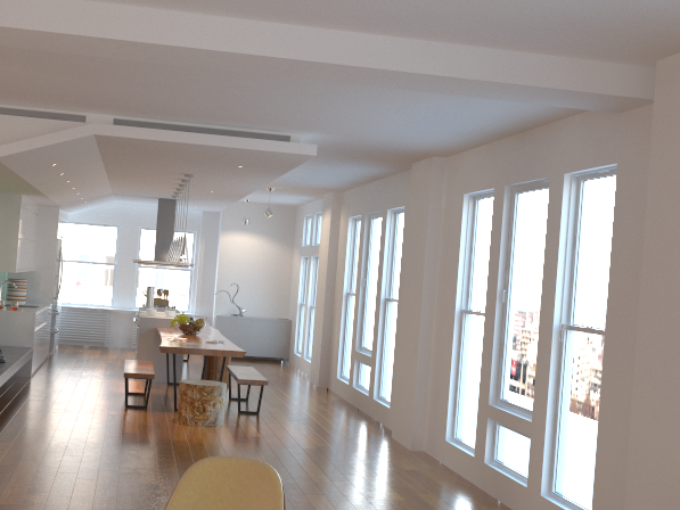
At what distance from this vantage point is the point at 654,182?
5.29 meters

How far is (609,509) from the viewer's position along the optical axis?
225 inches

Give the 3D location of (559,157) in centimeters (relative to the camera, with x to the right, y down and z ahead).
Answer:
(147, -65, 681)

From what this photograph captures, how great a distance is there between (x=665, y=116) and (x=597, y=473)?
2099 mm

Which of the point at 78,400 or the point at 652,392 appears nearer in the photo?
the point at 652,392

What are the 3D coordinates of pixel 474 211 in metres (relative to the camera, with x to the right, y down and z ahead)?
(1.15, -0.38, 8.73)

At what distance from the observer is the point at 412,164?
32.7 feet

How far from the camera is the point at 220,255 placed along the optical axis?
1753 centimetres

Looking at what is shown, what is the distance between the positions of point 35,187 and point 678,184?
776cm

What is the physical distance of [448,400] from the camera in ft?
28.6

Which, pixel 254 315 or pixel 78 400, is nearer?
pixel 78 400

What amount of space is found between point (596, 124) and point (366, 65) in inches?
72.0

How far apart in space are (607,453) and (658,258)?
4.21 feet

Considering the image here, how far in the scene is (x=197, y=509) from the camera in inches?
165

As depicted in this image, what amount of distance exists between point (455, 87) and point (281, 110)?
2038 millimetres

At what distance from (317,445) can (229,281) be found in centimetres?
870

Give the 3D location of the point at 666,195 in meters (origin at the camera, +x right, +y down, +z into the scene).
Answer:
(1.65, -0.30, 5.15)

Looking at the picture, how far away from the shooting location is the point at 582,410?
634 cm

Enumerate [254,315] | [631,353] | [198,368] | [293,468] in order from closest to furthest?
[631,353] < [293,468] < [198,368] < [254,315]

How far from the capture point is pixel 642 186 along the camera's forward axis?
566 centimetres

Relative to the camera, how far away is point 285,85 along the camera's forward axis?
20.7 feet

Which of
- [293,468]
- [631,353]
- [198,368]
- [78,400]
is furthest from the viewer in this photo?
[198,368]

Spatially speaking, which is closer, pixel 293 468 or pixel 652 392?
pixel 652 392
